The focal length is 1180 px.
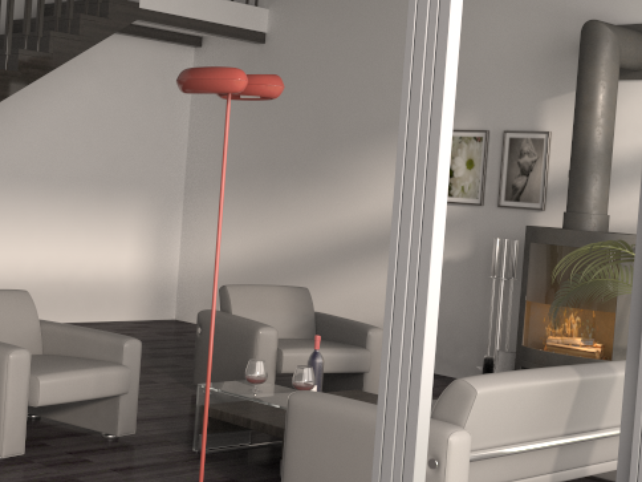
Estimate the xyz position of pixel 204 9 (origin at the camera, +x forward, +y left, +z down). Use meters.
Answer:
(10.21, 1.01, -2.02)

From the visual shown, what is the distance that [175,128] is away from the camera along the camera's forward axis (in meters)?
11.4

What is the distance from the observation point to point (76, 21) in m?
9.27

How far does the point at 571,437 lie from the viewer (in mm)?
5057

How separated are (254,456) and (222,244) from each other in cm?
526

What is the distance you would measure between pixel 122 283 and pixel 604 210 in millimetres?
4924

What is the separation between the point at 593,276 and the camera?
720 cm

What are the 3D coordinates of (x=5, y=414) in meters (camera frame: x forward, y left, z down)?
(5.35, 1.46, 0.81)

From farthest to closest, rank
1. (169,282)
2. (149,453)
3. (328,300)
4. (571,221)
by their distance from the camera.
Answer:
(169,282), (328,300), (571,221), (149,453)

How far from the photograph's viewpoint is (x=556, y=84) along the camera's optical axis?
8739mm

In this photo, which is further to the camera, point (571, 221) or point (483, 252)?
point (483, 252)

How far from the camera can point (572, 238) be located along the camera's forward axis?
7799mm

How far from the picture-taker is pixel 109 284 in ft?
35.9

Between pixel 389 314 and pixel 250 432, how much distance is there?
2.94m

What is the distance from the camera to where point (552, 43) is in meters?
8.77

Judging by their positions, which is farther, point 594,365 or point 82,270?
point 82,270

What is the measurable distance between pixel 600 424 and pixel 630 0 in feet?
13.3

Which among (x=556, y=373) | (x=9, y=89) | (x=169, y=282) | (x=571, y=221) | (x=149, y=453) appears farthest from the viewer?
(x=169, y=282)

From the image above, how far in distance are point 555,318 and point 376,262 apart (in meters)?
2.67

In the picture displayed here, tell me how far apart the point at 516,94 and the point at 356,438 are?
491cm

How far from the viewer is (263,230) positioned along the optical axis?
1075cm

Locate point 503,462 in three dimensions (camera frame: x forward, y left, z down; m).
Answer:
(4.80, -0.72, 0.88)

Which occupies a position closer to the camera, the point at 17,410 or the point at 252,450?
the point at 17,410
